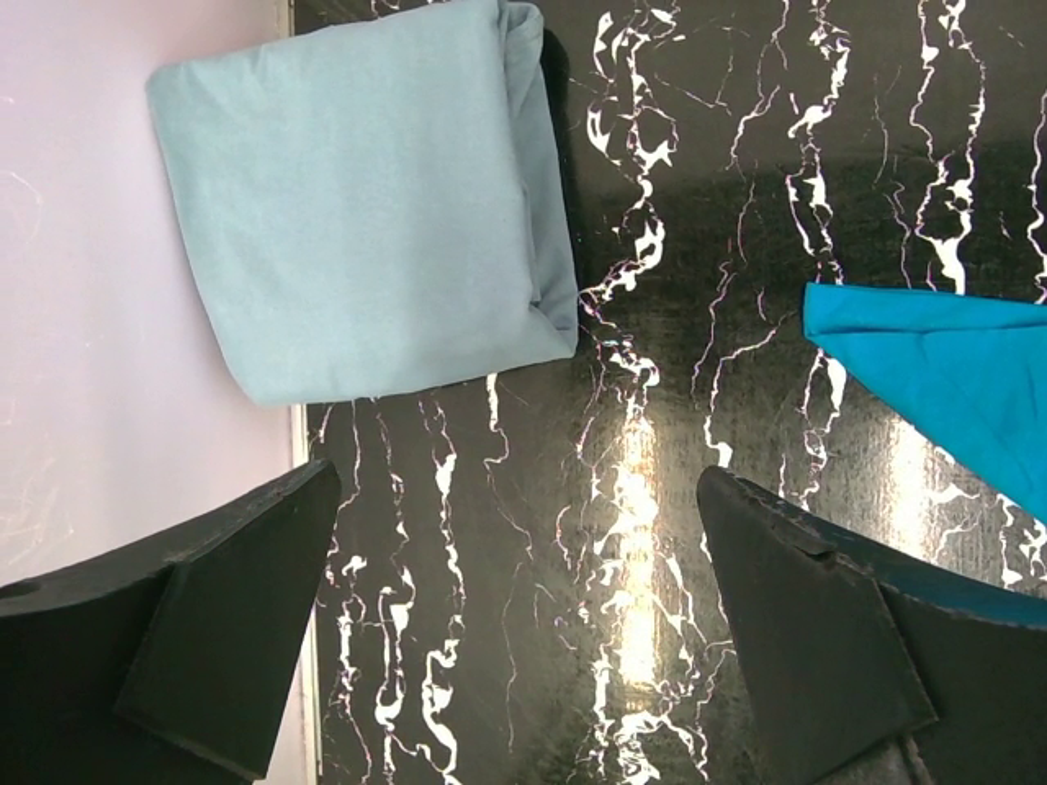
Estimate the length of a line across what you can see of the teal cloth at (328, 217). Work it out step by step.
Physical span ≈ 24.7 cm
Endpoints: (186, 249), (557, 168)
Span in pixels = √((557 − 186)² + (249 − 168)²) = 380 px
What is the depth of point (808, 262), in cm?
33.9
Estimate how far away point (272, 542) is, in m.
0.11
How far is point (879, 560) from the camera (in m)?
0.09
